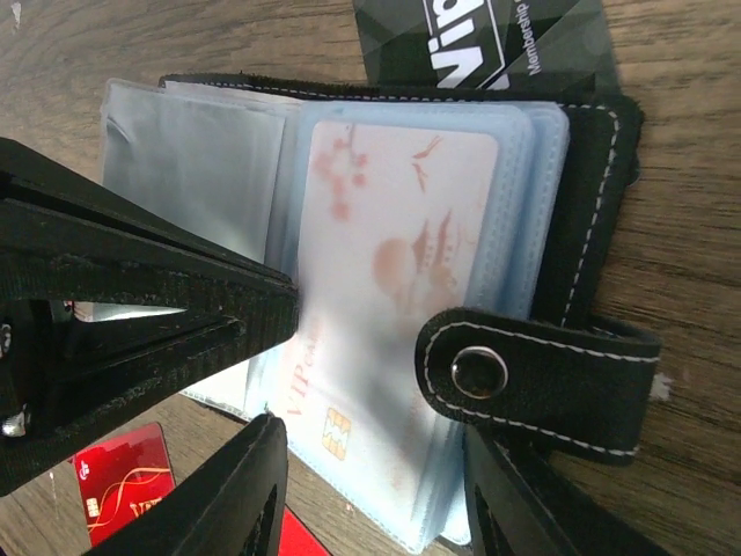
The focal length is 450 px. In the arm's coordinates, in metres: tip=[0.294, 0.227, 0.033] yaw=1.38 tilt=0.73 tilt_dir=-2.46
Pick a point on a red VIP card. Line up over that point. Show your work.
Red VIP card: pixel (124, 474)
Where the gripper would land: (395, 430)
Gap right in the picture ≈ -0.149 m
Gap up in the picture ≈ -0.052 m
Picture right, in the arm's axes = (cos(yaw), sin(yaw)) = (cos(1.38), sin(1.38)) = (0.190, 0.982)
Picture up, in the arm's axes = (-sin(yaw), cos(yaw)) = (-0.982, 0.190)
Move = gap right * picture right + gap up * picture up = -0.149 * (0.190, 0.982) + (-0.052) * (-0.982, 0.190) = (0.023, -0.156) m
New position = tip + move = (0.294, 0.227) + (0.023, -0.156) = (0.317, 0.071) m
Distance to move = sqrt(0.023^2 + (-0.156)^2) = 0.158 m
Lined up before moving (within 0.02 m)? 0.158 >= 0.02, so no
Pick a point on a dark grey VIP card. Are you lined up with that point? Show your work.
Dark grey VIP card: pixel (523, 45)
Where the gripper would land: (395, 430)
Gap right in the picture ≈ 0.027 m
Gap up in the picture ≈ 0.084 m
Picture right, in the arm's axes = (cos(yaw), sin(yaw)) = (cos(1.38), sin(1.38)) = (0.190, 0.982)
Picture up, in the arm's axes = (-sin(yaw), cos(yaw)) = (-0.982, 0.190)
Move = gap right * picture right + gap up * picture up = 0.027 * (0.190, 0.982) + 0.084 * (-0.982, 0.190) = (-0.077, 0.042) m
New position = tip + move = (0.294, 0.227) + (-0.077, 0.042) = (0.217, 0.269) m
Distance to move = sqrt((-0.077)^2 + 0.042^2) = 0.088 m
Lined up (within 0.02 m)? 0.088 >= 0.02, so no
